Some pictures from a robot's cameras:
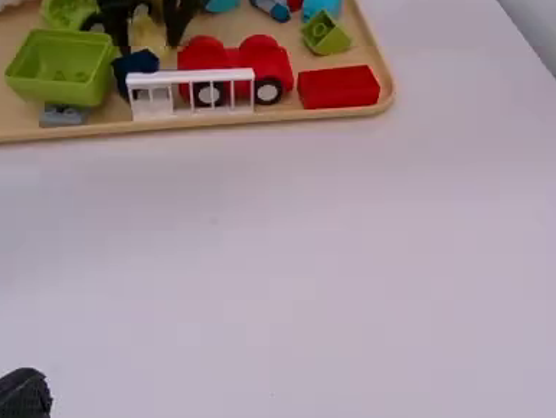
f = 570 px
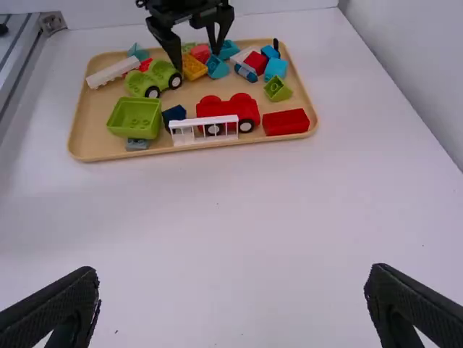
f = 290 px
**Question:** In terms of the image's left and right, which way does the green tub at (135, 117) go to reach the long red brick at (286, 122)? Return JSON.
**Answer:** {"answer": "right"}

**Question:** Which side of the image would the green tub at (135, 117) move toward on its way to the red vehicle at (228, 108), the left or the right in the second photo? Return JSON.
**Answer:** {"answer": "right"}

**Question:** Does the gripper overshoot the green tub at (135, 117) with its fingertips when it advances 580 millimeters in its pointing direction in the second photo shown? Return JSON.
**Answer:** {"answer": true}

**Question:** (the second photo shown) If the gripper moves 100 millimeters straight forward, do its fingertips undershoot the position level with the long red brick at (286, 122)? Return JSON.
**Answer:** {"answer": true}

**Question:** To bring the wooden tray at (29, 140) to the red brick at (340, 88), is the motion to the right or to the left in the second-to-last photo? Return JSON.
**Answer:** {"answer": "right"}

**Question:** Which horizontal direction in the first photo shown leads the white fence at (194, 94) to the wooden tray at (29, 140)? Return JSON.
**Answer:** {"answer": "left"}

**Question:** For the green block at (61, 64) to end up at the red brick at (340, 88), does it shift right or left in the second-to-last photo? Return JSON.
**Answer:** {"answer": "right"}

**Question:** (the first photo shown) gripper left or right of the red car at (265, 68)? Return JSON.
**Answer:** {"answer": "right"}

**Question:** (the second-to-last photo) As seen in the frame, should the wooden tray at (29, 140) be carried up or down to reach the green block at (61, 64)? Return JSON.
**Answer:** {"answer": "up"}

